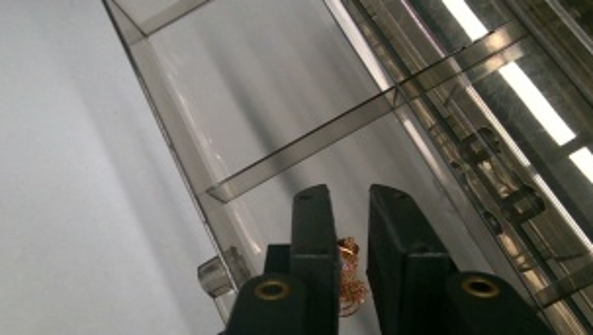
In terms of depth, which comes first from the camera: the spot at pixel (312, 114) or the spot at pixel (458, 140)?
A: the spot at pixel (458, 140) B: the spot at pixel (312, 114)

A

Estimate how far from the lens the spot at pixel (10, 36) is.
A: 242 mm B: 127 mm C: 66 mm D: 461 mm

A

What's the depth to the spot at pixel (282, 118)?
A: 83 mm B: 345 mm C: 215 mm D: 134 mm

C

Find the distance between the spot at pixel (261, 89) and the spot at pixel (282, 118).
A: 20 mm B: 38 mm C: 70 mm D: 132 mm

A

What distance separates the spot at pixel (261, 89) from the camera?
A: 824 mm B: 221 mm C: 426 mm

B

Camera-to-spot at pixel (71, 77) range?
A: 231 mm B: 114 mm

A

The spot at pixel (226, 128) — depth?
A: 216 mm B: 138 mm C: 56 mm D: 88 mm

A

